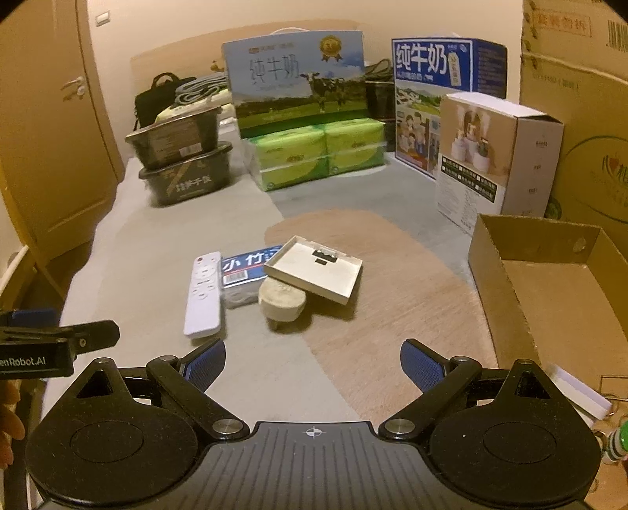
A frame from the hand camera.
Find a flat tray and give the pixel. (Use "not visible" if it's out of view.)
(313, 268)
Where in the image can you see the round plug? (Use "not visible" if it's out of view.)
(282, 300)
